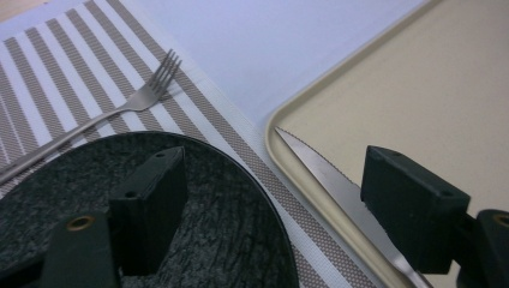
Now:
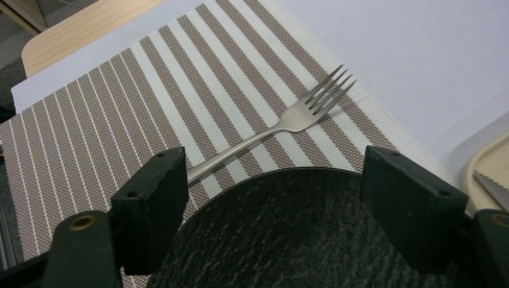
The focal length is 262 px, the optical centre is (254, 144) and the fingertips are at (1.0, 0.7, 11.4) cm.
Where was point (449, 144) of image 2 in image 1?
[264, 110]
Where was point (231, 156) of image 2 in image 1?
[78, 135]
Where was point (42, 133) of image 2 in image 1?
out of view
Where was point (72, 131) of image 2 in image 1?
out of view
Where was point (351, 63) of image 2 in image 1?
[191, 50]
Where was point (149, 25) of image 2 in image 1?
[17, 27]
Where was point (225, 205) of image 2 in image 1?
[49, 173]
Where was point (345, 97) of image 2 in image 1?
[185, 79]
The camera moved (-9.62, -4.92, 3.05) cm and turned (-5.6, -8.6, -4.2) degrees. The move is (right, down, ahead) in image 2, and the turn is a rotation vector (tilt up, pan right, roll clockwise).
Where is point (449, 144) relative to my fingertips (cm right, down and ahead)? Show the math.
Same point in image 1: (264, 110)
Lens distortion: small
With the camera's turn undone = (264, 110) rotated by (5.6, 8.6, 4.2) degrees = (308, 85)
Parallax in x = 308 - 449 = -141 px
Pixels from centre = 308 - 254 = 54 px
Depth = (focal length × move right - pixels from centre × move ahead) / parallax = (262 × (-9.62) - 54 × 3.05) / (-141) = (-2520.44 - 164.7) / (-141) = -2685.14 / (-141) = 19.0 cm
Right of the camera ≈ 14.3 cm
Down from the camera ≈ 0.0 cm
From the fingertips = (right, down, depth) - fingertips = (14.3, 0.0, 19.0) - (1.0, 0.7, 11.4) = (13.3, -0.7, 7.6) cm
Would the fingertips close on that exact spot? no
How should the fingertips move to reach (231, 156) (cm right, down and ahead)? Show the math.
Same point in image 1: (78, 135)
Lens distortion: small
With the camera's turn undone = (78, 135) rotated by (5.6, 8.6, 4.2) degrees = (131, 100)
Parallax in x = 131 - 231 = -100 px
Pixels from centre = 131 - 254 = -123 px
Depth = (focal length × move right - pixels from centre × move ahead) / parallax = (262 × (-9.62) - (-123) × 3.05) / (-100) = (-2520.44 - (-375.15)) / (-100) = -2145.29 / (-100) = 21.5 cm
Right of the camera = (x - centre x) × depth / focal length = (231 - 254) × 21.5 / 262 = -1.9 cm
Down from the camera = (y - centre y) × depth / focal length = (156 - 144) × 21.5 / 262 = 1.0 cm
From the fingertips = (right, down, depth) - fingertips = (-1.9, 1.0, 21.5) - (1.0, 0.7, 11.4) = (-2.9, 0.3, 10.1) cm
Would the fingertips close on that exact spot? no
